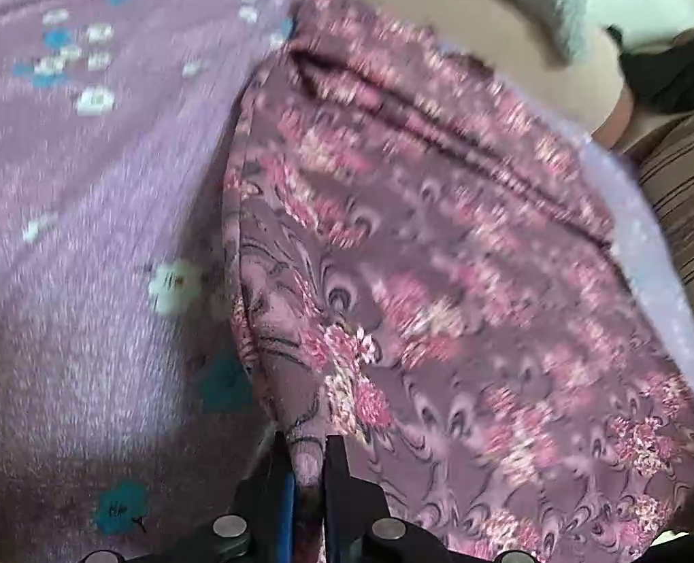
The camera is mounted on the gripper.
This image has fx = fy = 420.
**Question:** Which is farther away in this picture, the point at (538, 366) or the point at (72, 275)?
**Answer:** The point at (538, 366)

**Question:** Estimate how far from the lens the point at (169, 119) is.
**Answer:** 23.8 cm

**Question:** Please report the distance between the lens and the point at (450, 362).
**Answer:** 24.4 cm

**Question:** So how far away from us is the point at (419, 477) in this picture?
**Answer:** 18.4 cm

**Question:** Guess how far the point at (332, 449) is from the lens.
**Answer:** 10.4 cm

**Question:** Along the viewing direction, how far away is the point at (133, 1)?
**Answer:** 29.8 cm

